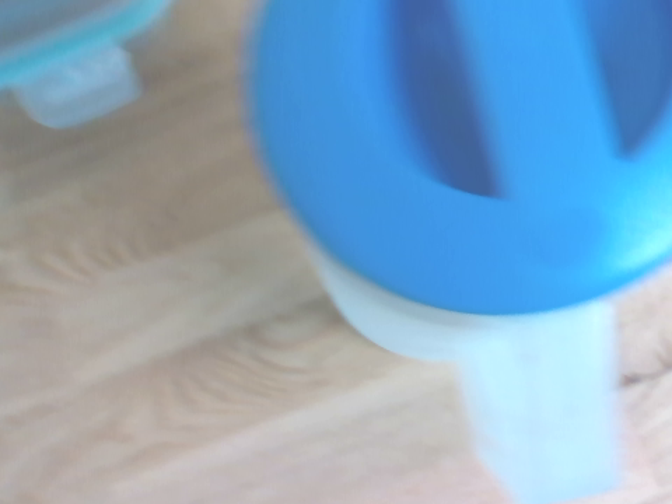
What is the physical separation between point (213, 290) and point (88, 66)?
12.2cm

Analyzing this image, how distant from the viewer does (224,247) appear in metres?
0.440

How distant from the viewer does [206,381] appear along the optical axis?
1.405 ft

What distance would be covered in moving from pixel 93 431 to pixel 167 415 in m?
0.037

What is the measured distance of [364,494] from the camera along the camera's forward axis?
416 mm

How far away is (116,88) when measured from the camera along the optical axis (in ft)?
1.362

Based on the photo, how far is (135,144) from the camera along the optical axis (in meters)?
0.451

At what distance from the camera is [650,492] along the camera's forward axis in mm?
413

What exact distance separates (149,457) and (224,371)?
2.15 inches

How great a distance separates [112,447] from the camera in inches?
16.67

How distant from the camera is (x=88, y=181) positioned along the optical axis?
1.473ft

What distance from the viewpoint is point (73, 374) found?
0.431 m

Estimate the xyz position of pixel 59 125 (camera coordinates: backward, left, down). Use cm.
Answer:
(-41.0, 12.9, -5.9)

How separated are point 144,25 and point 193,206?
92 millimetres

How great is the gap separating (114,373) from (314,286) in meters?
0.108

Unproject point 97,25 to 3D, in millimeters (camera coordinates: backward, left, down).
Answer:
(-398, 108, -103)

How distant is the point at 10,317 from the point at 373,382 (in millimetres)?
185

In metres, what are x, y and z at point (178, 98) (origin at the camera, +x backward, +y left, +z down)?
(-0.455, 0.082, -0.081)
